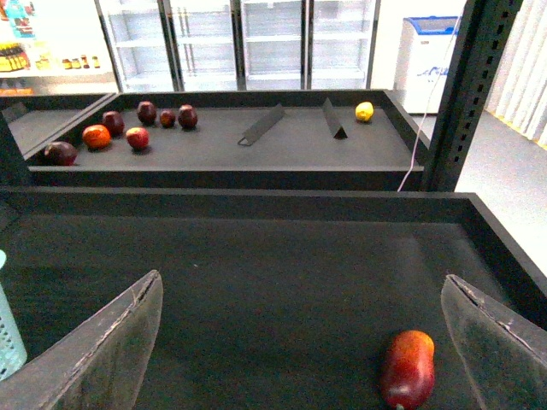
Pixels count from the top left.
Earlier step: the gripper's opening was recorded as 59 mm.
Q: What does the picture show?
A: A gripper reaches over a dark, mostly empty display shelf with one red fruit on it, while more fruit sits on another dark shelf behind and empty white shelves stand in the background.
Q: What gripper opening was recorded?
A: The recorded gripper opening was 59 mm.
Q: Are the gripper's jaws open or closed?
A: Open
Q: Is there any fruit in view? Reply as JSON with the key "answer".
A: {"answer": "yes"}
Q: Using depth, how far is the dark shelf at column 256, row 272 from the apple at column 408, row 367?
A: About 32.2 centimeters
